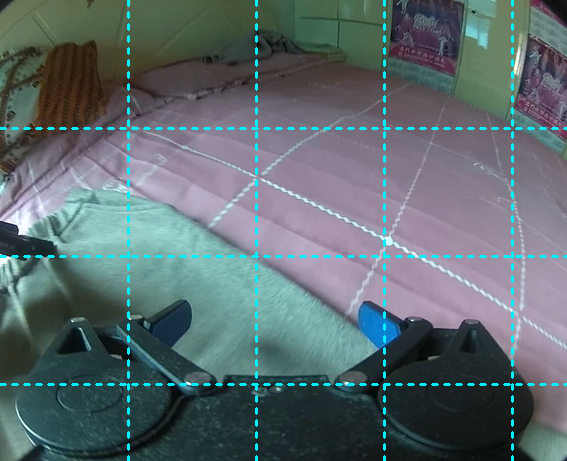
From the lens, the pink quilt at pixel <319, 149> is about 15.5 inches away.
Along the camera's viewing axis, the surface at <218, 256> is 10.3 inches out.
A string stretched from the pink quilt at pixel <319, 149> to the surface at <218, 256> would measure 9.5 inches.
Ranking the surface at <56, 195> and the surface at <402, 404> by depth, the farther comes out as the surface at <56, 195>.
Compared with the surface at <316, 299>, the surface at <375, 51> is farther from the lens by 37.5 inches.
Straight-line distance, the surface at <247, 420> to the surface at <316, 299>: 7.3 inches.
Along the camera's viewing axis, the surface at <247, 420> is 1.8 inches out.
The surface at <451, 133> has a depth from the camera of 19.5 inches.
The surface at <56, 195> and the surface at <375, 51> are 65.0 inches apart.
